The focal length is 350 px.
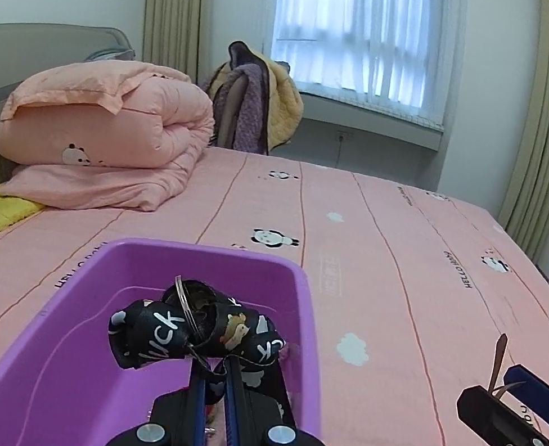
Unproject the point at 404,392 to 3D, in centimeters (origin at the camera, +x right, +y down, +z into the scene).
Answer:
(21.7, 25.4, 47.3)

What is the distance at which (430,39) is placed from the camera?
241.6 cm

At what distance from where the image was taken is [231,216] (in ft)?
3.186

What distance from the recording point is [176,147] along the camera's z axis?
1.080m

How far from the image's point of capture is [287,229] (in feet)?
3.118

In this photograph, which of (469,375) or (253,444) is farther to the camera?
(469,375)

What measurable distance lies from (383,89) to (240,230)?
239.1 centimetres

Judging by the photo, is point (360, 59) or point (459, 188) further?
point (360, 59)

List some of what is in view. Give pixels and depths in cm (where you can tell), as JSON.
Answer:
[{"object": "key ring", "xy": [193, 328]}, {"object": "folded pink quilt", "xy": [108, 129], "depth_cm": 84.2}, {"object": "purple plastic bin", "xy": [35, 387], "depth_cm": 22.5}]

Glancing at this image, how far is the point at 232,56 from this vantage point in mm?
1621

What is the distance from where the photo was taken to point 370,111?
243.2cm

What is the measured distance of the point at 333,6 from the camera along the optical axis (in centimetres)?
248.8

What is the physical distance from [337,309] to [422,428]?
0.957 feet

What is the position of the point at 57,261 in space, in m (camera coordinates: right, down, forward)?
(-0.467, 0.071, 0.640)

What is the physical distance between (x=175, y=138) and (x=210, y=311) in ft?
3.523

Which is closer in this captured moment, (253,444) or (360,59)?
(253,444)

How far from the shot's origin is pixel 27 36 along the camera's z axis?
96.8 centimetres

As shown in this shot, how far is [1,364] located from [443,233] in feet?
4.093
